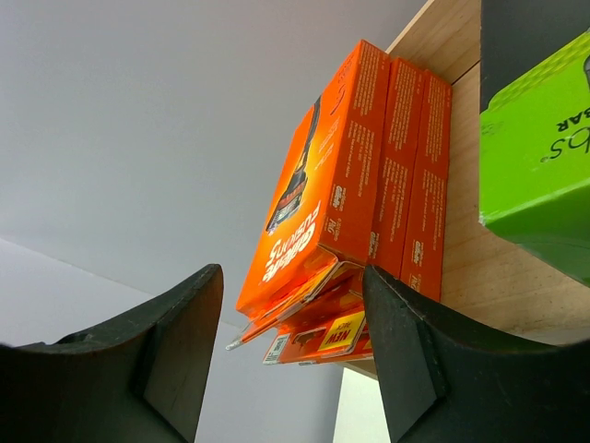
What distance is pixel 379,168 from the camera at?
~0.197 m

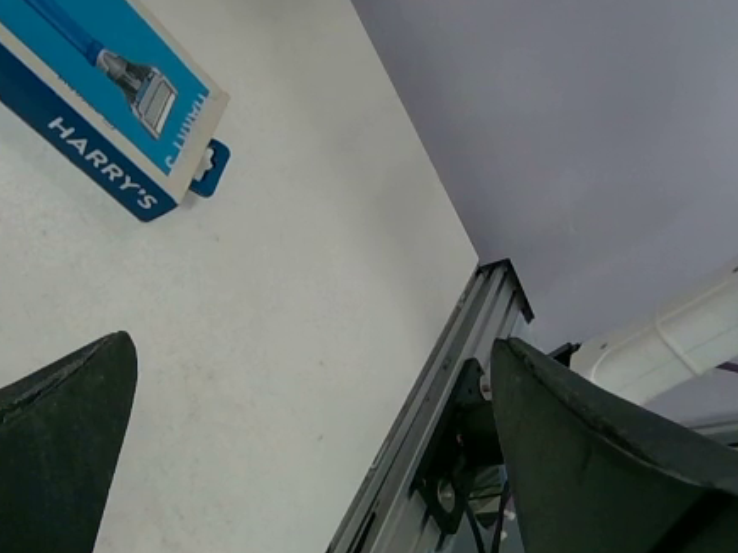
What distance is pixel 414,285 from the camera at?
~0.690 m

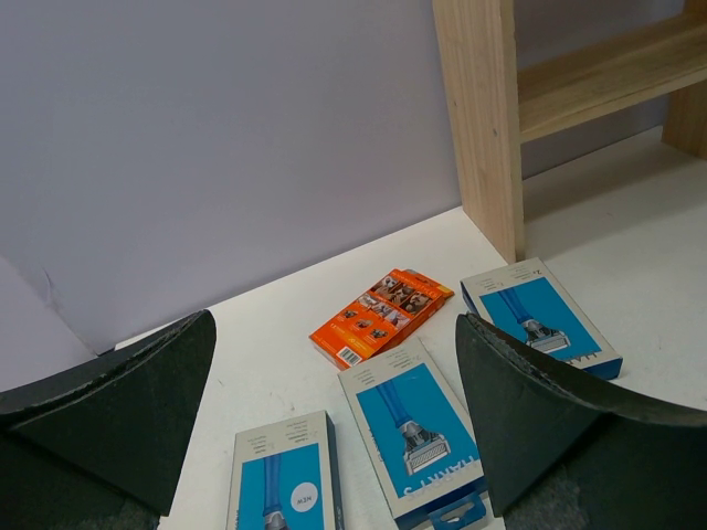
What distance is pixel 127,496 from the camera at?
~0.092 m

